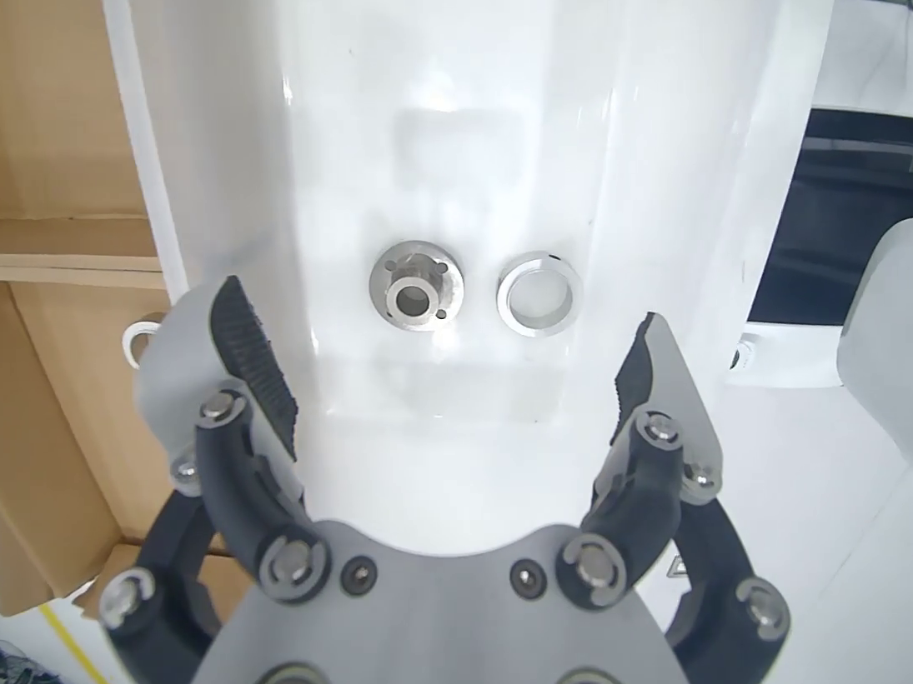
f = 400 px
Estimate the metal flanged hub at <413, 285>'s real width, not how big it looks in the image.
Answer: It's about 5.4 centimeters across.
